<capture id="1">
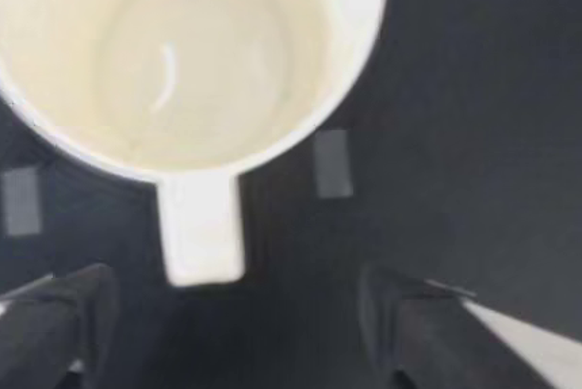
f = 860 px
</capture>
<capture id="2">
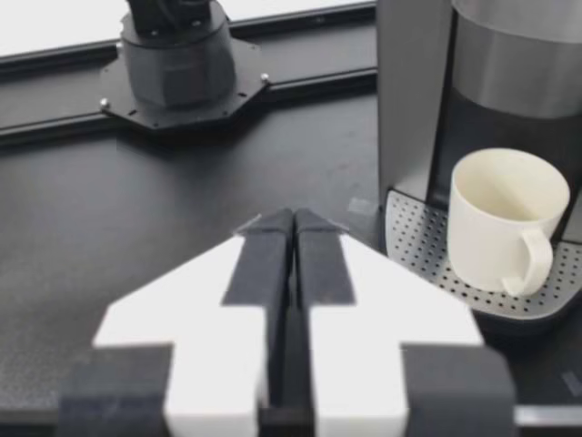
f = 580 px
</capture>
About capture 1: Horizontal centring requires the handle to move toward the right.
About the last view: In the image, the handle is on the right.
